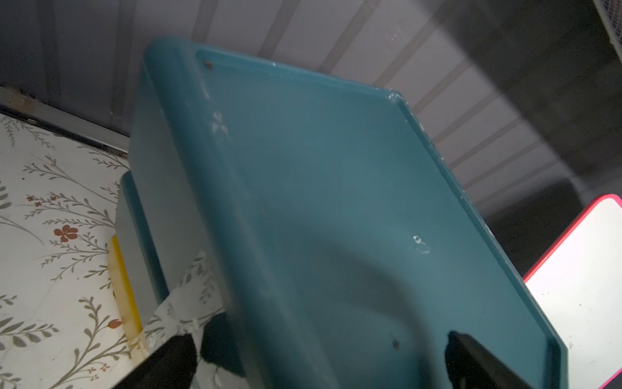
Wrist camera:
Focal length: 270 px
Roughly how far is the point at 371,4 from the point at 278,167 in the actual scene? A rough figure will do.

~0.20 metres

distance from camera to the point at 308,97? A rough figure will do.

~0.13 metres

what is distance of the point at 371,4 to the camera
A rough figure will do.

~0.23 metres

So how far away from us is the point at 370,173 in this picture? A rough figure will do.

~0.13 metres

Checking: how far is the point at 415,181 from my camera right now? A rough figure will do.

~0.16 metres

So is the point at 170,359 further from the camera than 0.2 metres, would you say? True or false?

false

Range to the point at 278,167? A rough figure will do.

~0.09 metres

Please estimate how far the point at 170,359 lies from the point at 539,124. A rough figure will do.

~0.42 metres

